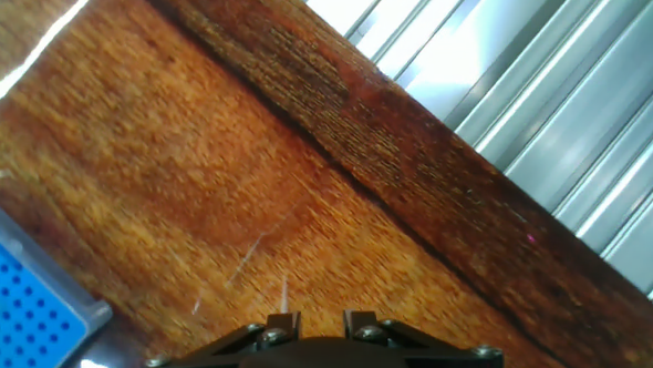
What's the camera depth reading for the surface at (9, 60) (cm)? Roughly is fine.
30 cm
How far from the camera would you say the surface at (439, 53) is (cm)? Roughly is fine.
30 cm
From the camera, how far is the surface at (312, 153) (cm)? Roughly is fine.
30 cm
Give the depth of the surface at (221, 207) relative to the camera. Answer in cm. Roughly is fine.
30 cm
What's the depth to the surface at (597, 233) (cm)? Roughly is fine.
30 cm
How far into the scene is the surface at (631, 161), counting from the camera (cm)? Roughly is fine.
30 cm
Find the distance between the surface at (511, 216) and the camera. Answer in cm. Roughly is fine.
30 cm
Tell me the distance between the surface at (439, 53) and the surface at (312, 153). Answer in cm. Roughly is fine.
10 cm
